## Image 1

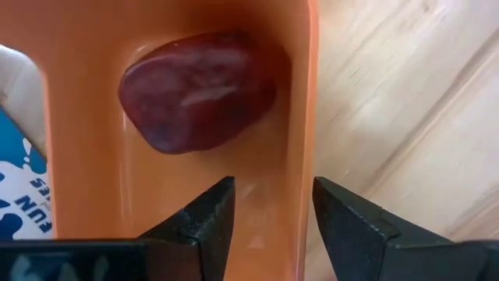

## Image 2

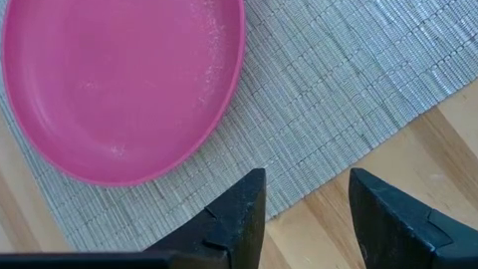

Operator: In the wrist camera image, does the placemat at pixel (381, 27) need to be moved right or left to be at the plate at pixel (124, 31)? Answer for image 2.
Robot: Left.
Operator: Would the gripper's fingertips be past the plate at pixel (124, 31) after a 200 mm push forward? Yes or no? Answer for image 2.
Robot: Yes.
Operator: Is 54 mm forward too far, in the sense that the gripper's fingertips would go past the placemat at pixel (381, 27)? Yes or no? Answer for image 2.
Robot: No.
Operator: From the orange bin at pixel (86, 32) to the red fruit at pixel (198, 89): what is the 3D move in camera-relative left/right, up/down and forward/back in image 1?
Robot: 71 mm right, 39 mm down and 24 mm back.
